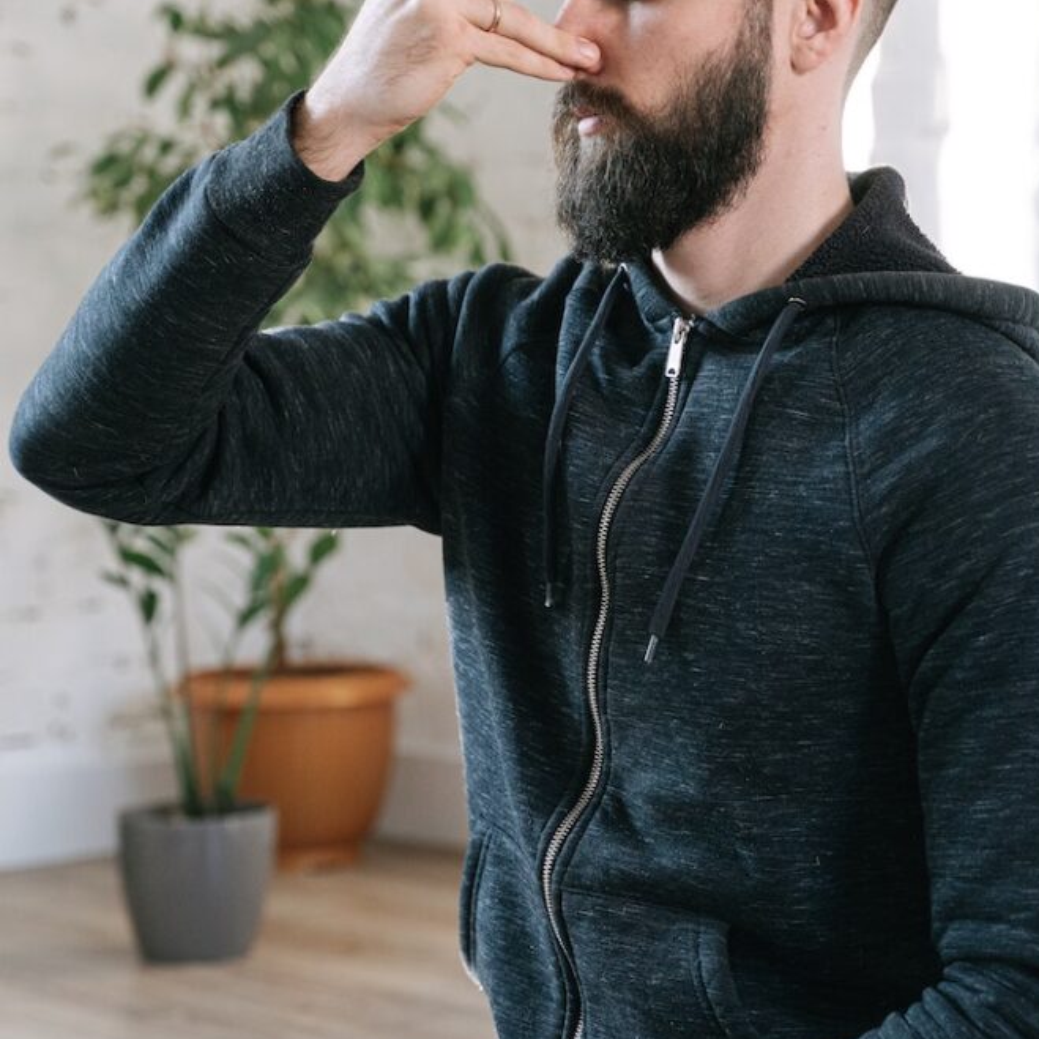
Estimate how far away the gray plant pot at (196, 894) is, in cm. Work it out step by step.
Edges: (174, 805), (174, 965)
Actual size ~ 23.8 cm
Size in pixels = 965 - 805 = 160 px
Focal length ~ 2230 px
Depth = focal length * actual size / size in pixels = 2230 * 23.8 / 160 = 331.7 cm
